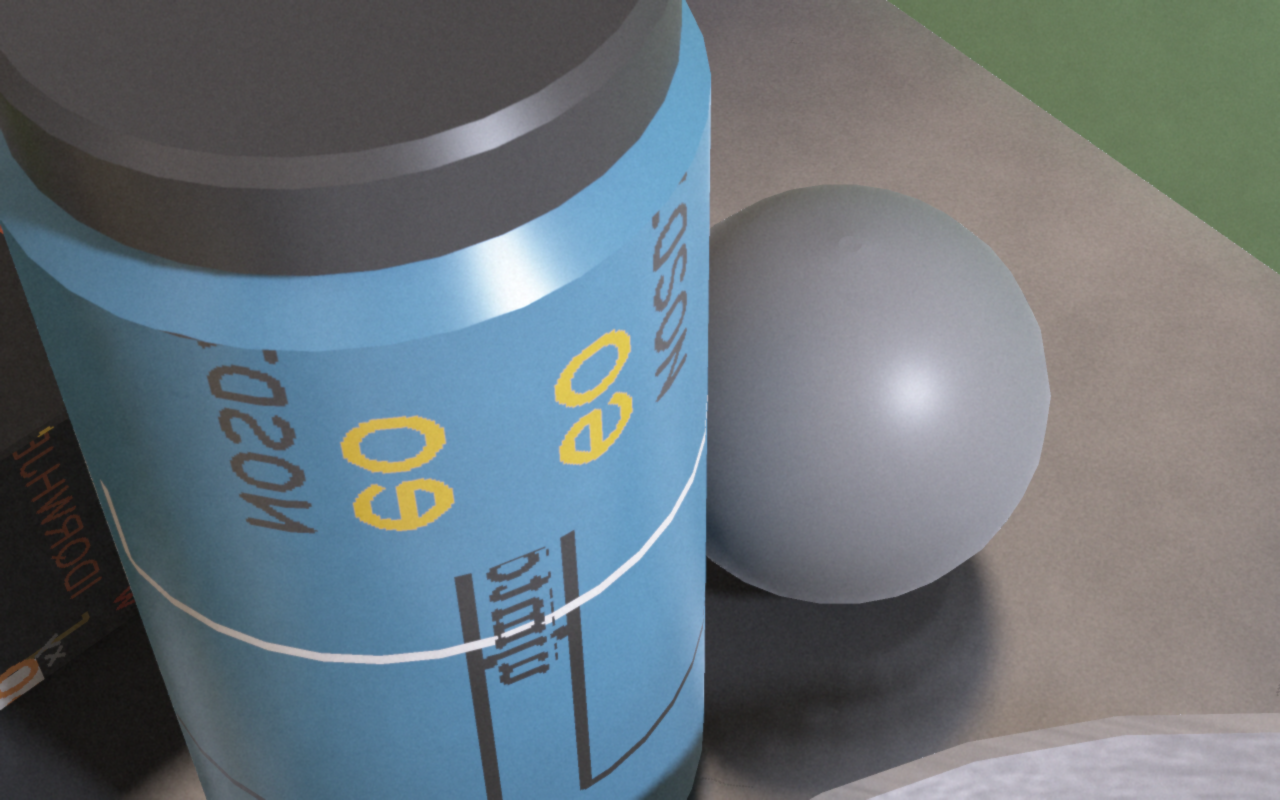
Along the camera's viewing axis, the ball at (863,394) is 28.4 centimeters out.
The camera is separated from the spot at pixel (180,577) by 22.8 centimeters.
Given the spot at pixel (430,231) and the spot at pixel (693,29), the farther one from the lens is the spot at pixel (693,29).
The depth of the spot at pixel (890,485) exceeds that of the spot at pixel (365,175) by 11.0 centimeters.
